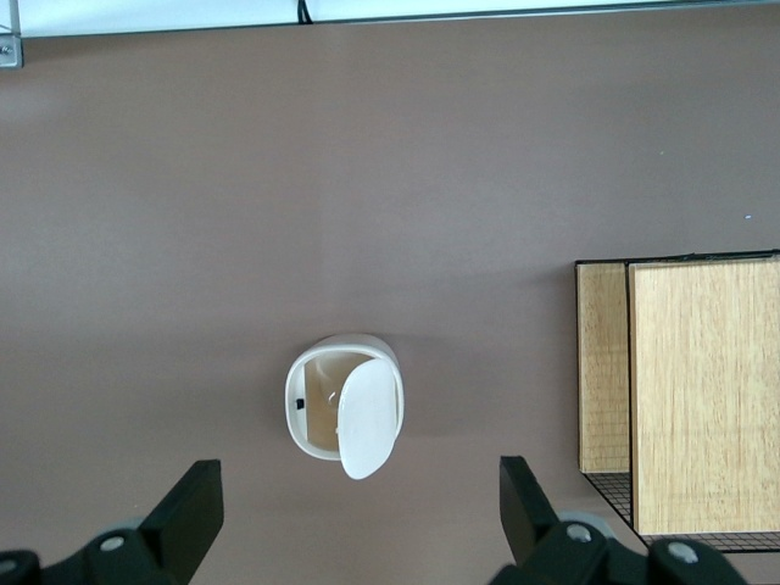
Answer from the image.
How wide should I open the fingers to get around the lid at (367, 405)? 6.5 cm.
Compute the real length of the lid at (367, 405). 12.8 cm.
